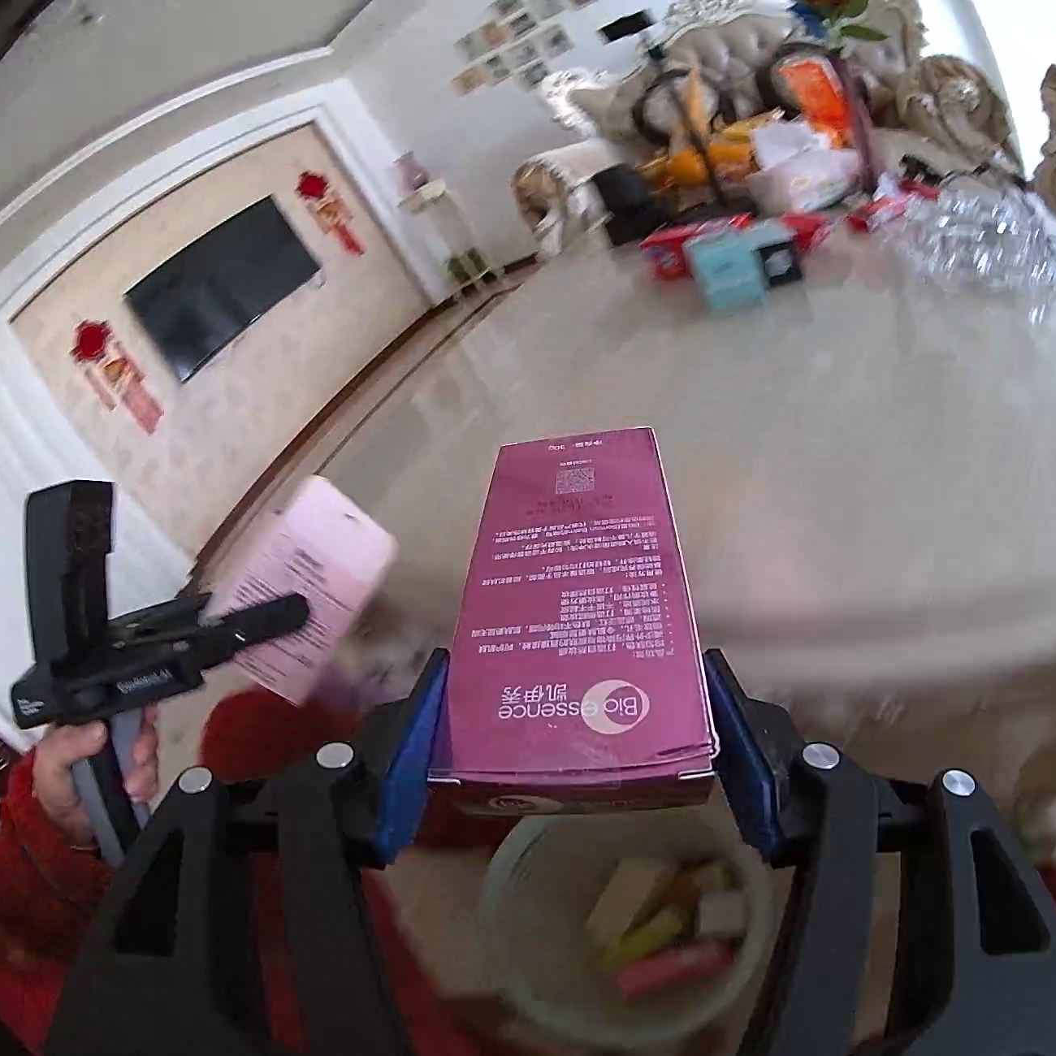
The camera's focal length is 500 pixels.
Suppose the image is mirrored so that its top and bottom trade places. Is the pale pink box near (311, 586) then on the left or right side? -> Left.
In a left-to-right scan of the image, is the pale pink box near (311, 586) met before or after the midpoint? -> Before.
